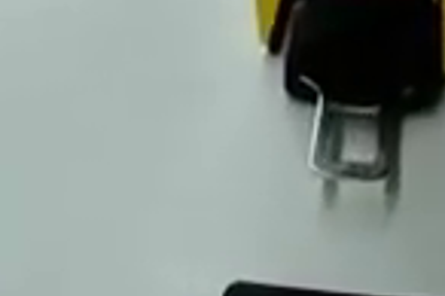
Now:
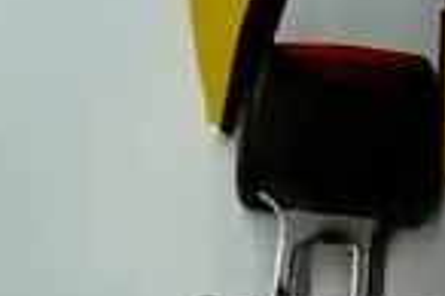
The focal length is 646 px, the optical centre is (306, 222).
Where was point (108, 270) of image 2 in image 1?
[136, 272]
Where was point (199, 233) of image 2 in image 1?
[226, 243]
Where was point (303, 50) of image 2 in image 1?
moved
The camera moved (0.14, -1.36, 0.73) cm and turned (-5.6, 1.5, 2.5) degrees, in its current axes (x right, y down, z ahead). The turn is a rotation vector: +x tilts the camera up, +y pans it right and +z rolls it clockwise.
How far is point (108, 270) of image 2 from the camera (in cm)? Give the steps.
Same point in image 1: (136, 272)
Lens distortion: too large to triangulate
Depth by eye ≈ 16.5 cm
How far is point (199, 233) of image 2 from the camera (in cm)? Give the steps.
Same point in image 1: (226, 243)
Lens distortion: small
Without the rotation = (226, 243) rotated by (5.6, -1.5, -2.5) degrees = (208, 184)
Parallax in y = 184 - 233 = -49 px
Pixels from centre = 184 - 222 = -38 px
Depth = (focal length · move down - pixels from centre · move ahead) / parallax = (646 · (-1.36) - (-38) · 0.73) / (-49) = (-878.56 - (-27.74)) / (-49) = -850.82 / (-49) = 17.4 cm
